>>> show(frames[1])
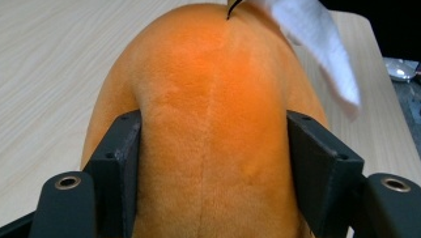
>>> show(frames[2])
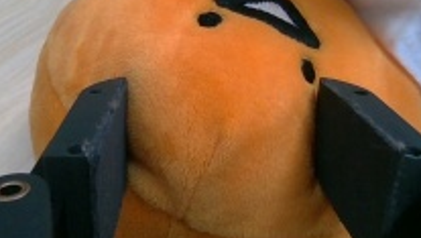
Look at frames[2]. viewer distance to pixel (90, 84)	10 cm
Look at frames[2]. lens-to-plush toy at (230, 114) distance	9 cm
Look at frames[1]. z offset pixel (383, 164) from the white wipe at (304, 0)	8 cm
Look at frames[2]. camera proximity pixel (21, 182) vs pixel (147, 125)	pixel (21, 182)
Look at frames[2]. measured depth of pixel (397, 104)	11 cm
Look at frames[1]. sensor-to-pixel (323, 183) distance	7 cm
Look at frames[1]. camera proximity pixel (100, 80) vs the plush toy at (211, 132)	the plush toy at (211, 132)
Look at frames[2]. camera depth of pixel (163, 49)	10 cm
